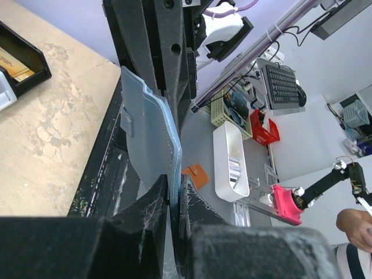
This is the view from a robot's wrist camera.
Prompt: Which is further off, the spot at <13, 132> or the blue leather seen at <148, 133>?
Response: The spot at <13, 132>.

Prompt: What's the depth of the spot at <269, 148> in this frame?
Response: 3405 mm.

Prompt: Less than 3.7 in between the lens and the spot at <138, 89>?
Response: No.

